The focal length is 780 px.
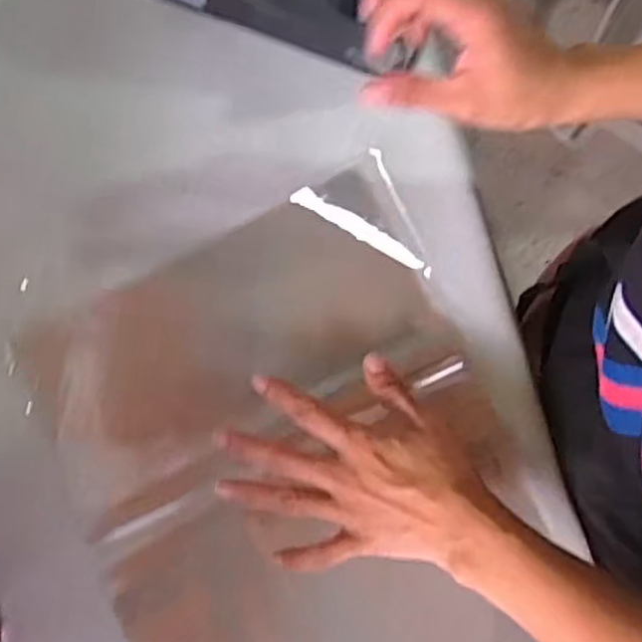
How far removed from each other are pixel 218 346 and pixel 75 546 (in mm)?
146

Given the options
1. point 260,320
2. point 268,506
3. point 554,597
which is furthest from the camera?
point 260,320

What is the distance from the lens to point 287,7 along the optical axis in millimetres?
487

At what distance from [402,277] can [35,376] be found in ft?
0.79

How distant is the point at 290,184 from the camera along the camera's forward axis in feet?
1.72

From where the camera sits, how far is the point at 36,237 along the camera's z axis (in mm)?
531

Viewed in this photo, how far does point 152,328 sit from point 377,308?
147mm

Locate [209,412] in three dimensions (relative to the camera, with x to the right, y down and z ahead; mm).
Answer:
(-69, 57, 510)

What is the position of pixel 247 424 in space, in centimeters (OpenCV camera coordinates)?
(-4.5, 6.4, 50.6)

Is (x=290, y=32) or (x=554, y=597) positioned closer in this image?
(x=554, y=597)

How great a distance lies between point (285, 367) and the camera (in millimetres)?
506

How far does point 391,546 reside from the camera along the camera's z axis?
44.2 cm

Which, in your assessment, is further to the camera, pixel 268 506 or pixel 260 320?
pixel 260 320

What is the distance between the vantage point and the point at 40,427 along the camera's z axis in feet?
1.68

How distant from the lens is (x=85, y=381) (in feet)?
1.70

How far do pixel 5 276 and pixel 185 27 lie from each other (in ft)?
0.68

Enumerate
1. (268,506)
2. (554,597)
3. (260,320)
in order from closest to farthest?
(554,597) → (268,506) → (260,320)

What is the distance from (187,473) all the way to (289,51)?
0.943 ft

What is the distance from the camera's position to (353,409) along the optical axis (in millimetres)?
488

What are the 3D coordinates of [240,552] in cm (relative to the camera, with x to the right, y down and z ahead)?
(-4.7, 13.9, 48.7)

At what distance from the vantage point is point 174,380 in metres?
0.52
